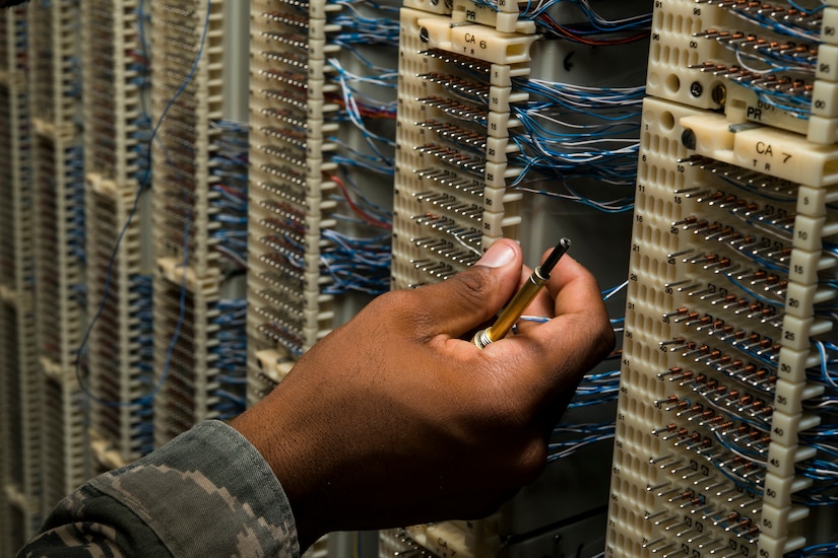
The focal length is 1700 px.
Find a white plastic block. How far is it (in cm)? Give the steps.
Position in the image: (475, 41)
Endpoints: (420, 29), (528, 52)
Apparent size = √((528 - 420)² + (52 - 29)²) = 110 px
Physical size ≈ 5.6 cm
Depth = focal length · physical size / apparent size = 1700 · 5.6 / 110 = 86.5 cm
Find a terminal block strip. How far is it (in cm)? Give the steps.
Position in the image: (453, 144)
Endpoints: (439, 280), (463, 26)
Apparent size = √((463 - 439)² + (280 - 26)²) = 255 px
Physical size ≈ 13.6 cm
Depth = focal length · physical size / apparent size = 1700 · 13.6 / 255 = 90.7 cm
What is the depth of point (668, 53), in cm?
76.7
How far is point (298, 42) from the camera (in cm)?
104.7
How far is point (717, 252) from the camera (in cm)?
77.0
